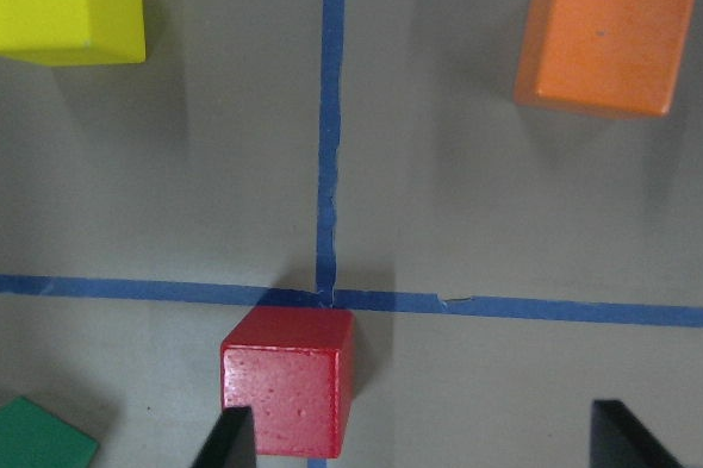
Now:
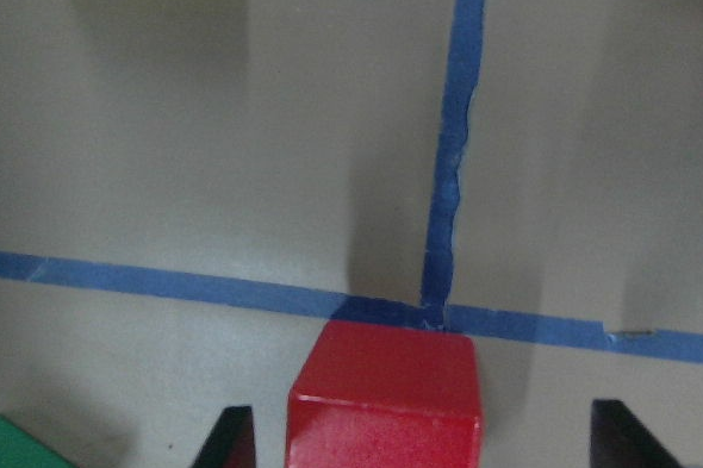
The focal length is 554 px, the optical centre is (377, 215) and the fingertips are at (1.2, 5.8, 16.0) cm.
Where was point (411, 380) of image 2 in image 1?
[301, 332]
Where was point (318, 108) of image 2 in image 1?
[237, 164]
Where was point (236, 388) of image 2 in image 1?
[194, 360]
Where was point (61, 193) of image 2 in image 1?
[63, 231]
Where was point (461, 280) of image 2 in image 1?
[342, 272]
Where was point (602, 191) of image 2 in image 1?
[427, 207]
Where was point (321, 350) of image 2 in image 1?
[245, 321]
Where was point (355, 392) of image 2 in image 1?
[262, 342]
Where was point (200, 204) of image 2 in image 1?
[161, 232]
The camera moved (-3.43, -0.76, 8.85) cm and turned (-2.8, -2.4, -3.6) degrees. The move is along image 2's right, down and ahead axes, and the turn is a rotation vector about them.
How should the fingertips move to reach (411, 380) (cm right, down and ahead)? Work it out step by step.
Match in image 1: (301, 332)
Lens distortion: small
With the camera's turn undone = (301, 332) rotated by (2.8, 2.4, 3.6) degrees = (319, 299)
Parallax in x = 319 − 411 = -92 px
Pixels from centre = 319 − 377 = -58 px
Depth = (focal length × move right − pixels from centre × move ahead) ÷ parallax = (554 × (-3.43) − (-58) × 8.85) ÷ (-92) = (-1900.22 − (-513.3)) ÷ (-92) = -1386.92 ÷ (-92) = 15.1 cm
Right of the camera = (x − centre x) × depth ÷ focal length = (411 − 377) × 15.1 ÷ 554 = 0.9 cm
Down from the camera = (y − centre y) × depth ÷ focal length = (380 − 215) × 15.1 ÷ 554 = 4.5 cm
Offset = (right, down, depth) − fingertips = (0.9, 4.5, 15.1) − (1.2, 5.8, 16.0) = (-0.3, -1.3, -0.9) cm
Between the fingers? maybe
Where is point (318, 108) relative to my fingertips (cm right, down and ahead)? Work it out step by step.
Match in image 1: (237, 164)
Lens distortion: small
With the camera's turn undone = (237, 164) rotated by (2.8, 2.4, 3.6) degrees = (265, 129)
Parallax in x = 265 − 318 = -53 px
Pixels from centre = 265 − 377 = -112 px
Depth = (focal length × move right − pixels from centre × move ahead) ÷ parallax = (554 × (-3.43) − (-112) × 8.85) ÷ (-53) = (-1900.22 − (-991.2)) ÷ (-53) = -909.02 ÷ (-53) = 17.2 cm
Right of the camera = (x − centre x) × depth ÷ focal length = (318 − 377) × 17.2 ÷ 554 = -1.8 cm
Down from the camera = (y − centre y) × depth ÷ focal length = (108 − 215) × 17.2 ÷ 554 = -3.3 cm
Offset = (right, down, depth) − fingertips = (-1.8, -3.3, 17.2) − (1.2, 5.8, 16.0) = (-3.0, -9.1, 1.2) cm
Between the fingers? no
